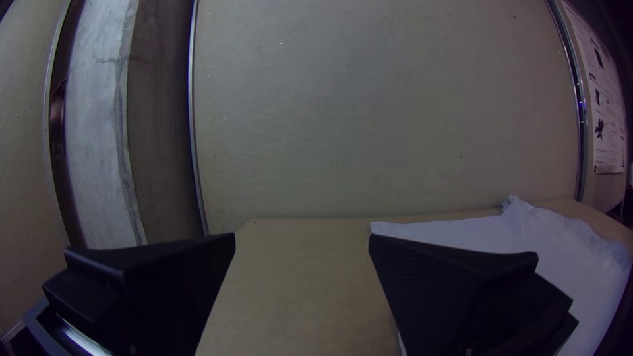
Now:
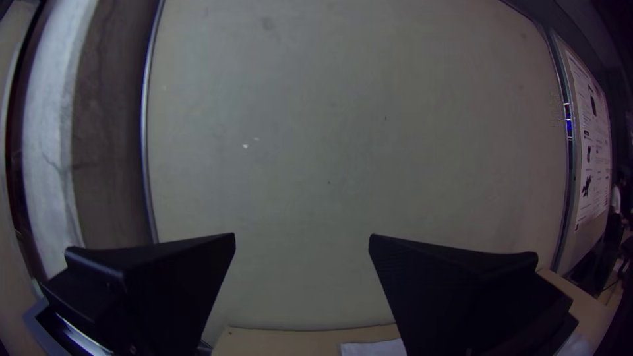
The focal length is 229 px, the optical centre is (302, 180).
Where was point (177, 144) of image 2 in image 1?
[222, 48]
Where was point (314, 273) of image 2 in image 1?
[341, 150]
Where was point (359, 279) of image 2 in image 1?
[384, 159]
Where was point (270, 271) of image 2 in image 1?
[300, 149]
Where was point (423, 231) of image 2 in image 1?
[438, 115]
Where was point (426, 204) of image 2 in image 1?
[437, 90]
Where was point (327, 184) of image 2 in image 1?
[348, 67]
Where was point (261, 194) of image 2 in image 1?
[293, 77]
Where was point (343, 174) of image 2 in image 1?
[361, 60]
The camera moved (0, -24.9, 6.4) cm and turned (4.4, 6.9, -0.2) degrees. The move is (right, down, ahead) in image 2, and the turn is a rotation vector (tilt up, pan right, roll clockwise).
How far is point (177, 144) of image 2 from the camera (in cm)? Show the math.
In image 1: (222, 48)
Lens distortion: too large to triangulate
Depth ≈ 47.2 cm
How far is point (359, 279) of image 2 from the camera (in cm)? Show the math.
In image 1: (384, 159)
Lens distortion: too large to triangulate
Depth ≈ 50.3 cm
